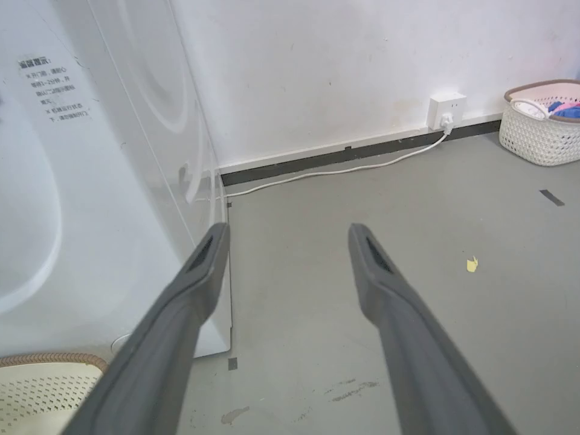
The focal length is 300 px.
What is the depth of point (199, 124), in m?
0.672
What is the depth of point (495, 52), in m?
0.786
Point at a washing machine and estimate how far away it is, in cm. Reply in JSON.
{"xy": [61, 192], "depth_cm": 26.4}
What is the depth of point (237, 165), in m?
0.885
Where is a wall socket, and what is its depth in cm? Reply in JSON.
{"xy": [448, 103], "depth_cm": 82.6}
